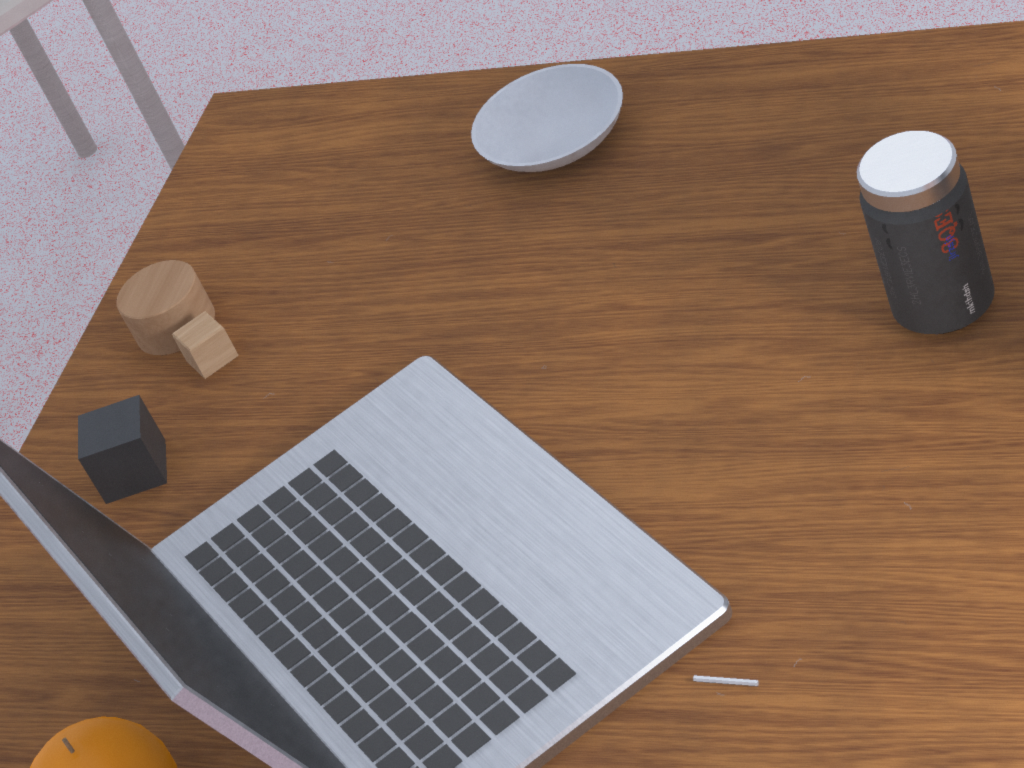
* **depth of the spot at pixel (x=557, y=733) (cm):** 127
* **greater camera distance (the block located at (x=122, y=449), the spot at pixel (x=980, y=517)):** block located at (x=122, y=449)
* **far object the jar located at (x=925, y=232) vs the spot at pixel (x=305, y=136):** spot at pixel (x=305, y=136)
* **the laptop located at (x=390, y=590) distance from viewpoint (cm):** 138
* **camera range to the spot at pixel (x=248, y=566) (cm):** 143
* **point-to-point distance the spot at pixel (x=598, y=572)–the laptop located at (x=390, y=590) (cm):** 12
